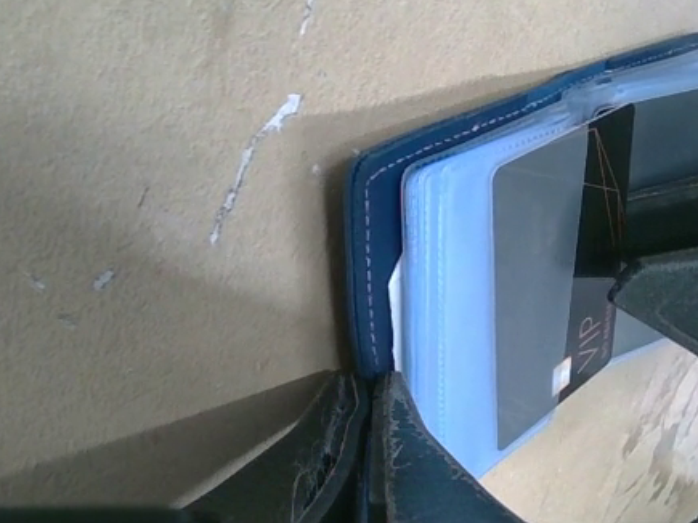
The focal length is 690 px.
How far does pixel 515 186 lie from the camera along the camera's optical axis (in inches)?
6.10

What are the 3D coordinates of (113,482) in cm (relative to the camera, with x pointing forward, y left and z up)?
(12.4, 4.1, -3.9)

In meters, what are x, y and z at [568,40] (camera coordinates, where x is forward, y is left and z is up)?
(0.171, -0.056, 0.056)

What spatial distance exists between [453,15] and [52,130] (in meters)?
0.083

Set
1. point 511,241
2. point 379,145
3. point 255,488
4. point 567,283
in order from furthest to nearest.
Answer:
1. point 567,283
2. point 511,241
3. point 379,145
4. point 255,488

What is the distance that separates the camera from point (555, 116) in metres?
0.163

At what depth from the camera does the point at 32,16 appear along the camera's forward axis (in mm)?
94

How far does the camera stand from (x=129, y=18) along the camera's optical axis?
10.1 cm

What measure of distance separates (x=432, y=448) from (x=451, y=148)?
69 millimetres

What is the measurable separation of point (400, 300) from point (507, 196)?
3.5 cm

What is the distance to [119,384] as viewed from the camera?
11.9cm

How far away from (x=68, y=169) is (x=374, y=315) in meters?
0.065

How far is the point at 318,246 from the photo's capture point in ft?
0.452

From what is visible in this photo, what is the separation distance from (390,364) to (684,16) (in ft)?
0.488

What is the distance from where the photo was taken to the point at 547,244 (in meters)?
0.171

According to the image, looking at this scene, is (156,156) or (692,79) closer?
(156,156)

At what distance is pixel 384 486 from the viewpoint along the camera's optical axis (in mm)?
84

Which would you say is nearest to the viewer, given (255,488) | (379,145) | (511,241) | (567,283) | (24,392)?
(255,488)

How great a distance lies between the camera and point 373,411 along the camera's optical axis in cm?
11.8

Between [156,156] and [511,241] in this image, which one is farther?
[511,241]

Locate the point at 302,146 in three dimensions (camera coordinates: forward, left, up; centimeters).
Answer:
(12.8, 0.8, 2.1)

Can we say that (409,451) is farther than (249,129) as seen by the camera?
No
